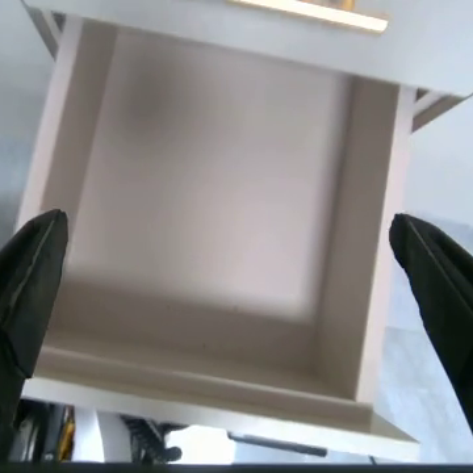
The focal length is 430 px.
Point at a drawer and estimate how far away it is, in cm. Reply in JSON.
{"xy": [218, 164], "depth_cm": 54.8}
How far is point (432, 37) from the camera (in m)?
0.28
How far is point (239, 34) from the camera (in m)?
0.32
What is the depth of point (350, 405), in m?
0.38
